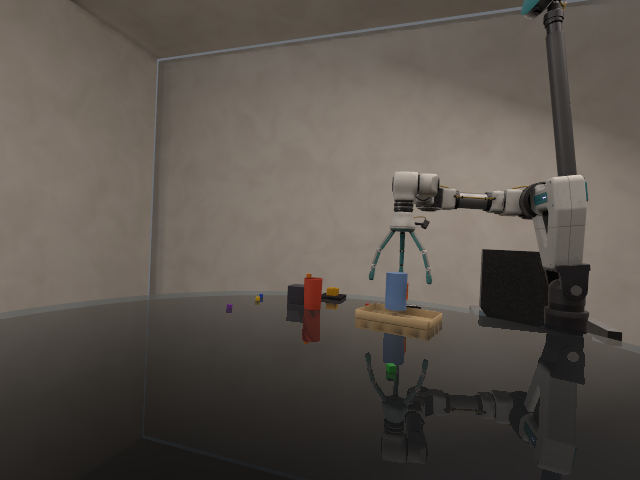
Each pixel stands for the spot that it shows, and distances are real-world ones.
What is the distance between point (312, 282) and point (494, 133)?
304.4 cm

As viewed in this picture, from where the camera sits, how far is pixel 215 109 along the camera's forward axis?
4.346m

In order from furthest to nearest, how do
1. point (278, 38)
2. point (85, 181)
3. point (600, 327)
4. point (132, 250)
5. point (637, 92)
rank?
point (132, 250) > point (278, 38) > point (85, 181) > point (637, 92) > point (600, 327)

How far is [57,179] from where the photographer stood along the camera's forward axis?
334.1cm

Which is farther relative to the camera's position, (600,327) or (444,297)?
(444,297)

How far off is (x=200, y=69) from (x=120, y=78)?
93.1cm

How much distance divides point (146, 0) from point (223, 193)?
200.3 centimetres

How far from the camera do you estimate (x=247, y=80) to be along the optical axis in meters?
4.212

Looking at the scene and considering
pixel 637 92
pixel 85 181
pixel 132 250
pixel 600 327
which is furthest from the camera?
pixel 132 250

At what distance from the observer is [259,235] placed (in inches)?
163.26

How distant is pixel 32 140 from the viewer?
10.242 ft

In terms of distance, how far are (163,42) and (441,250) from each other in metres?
3.869

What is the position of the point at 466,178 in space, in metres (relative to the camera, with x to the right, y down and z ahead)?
(1.429, -0.600, 3.454)

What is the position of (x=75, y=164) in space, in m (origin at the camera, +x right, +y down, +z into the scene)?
(-2.418, -0.747, 3.500)

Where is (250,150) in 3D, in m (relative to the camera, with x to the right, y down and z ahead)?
(-0.823, -1.060, 4.192)

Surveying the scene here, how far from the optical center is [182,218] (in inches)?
176.59

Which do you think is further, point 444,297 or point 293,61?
point 293,61

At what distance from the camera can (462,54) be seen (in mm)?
3474

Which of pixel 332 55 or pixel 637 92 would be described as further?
pixel 332 55

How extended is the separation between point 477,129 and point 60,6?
409.8cm

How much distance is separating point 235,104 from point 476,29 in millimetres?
2698

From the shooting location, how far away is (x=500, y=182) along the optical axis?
3361 mm

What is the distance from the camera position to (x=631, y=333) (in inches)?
119.58
